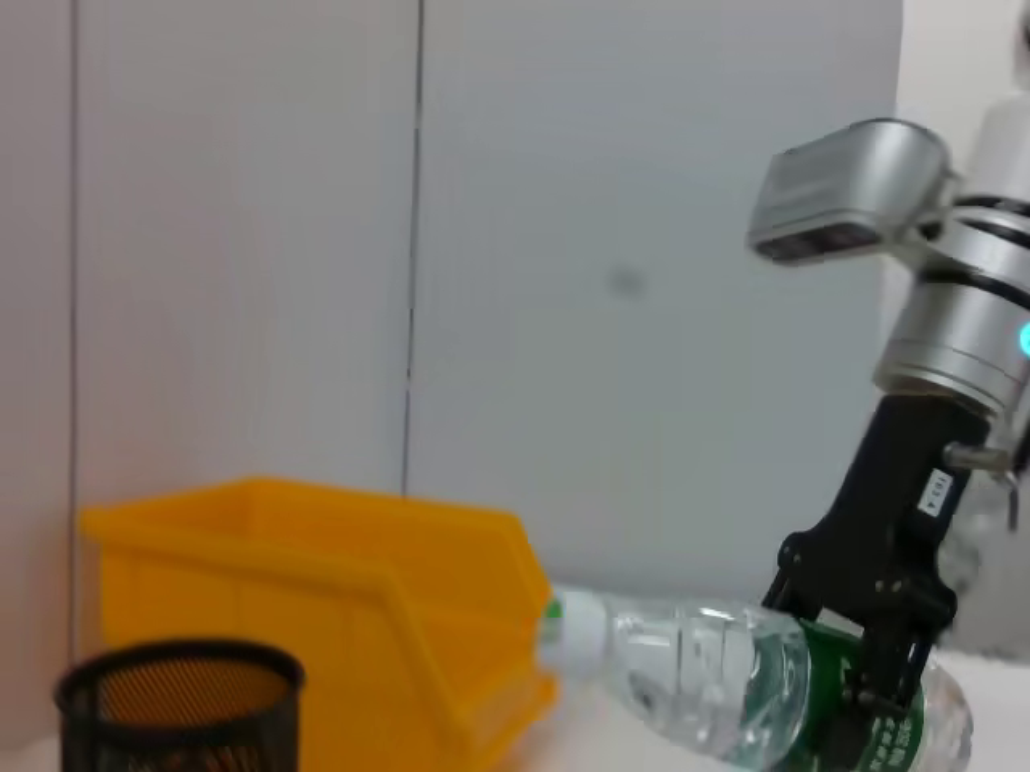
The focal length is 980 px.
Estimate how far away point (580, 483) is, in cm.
85.4
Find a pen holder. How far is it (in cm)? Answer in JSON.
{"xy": [179, 702], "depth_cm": 37.6}
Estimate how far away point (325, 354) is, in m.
0.76
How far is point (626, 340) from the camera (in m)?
0.83
